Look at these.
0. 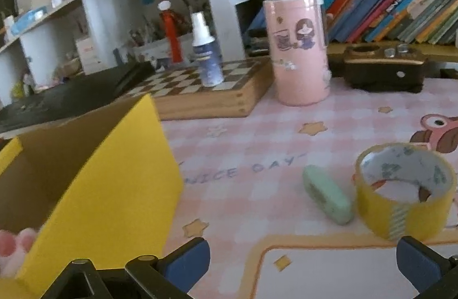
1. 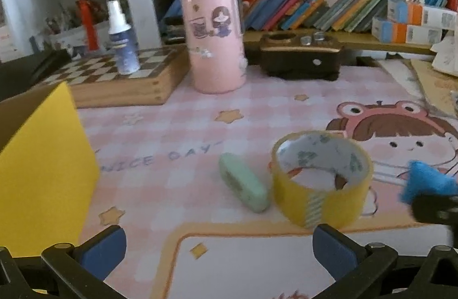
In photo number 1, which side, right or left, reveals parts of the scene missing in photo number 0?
right
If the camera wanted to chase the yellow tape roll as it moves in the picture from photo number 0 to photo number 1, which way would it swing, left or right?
left
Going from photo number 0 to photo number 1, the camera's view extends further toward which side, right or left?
right
